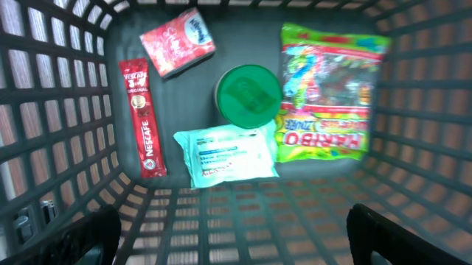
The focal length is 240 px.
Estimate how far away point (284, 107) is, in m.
0.31
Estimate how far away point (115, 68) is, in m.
0.29
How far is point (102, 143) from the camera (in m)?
0.27
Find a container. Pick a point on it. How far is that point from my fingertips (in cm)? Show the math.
Where the fingertips would meet: pixel (234, 217), depth ≈ 9.5 cm
Container: pixel (248, 89), depth ≈ 23.9 cm
Ahead = object depth - fingertip depth = 23.9 - 9.5 = 14.4 cm
Right of the fingertips ≈ 1.2 cm
Down from the fingertips ≈ -7.7 cm
Straight-line distance = sqrt(ahead^2 + right^2 + down^2) = sqrt(14.4^2 + 1.2^2 + (-7.7)^2) = 16.4 cm
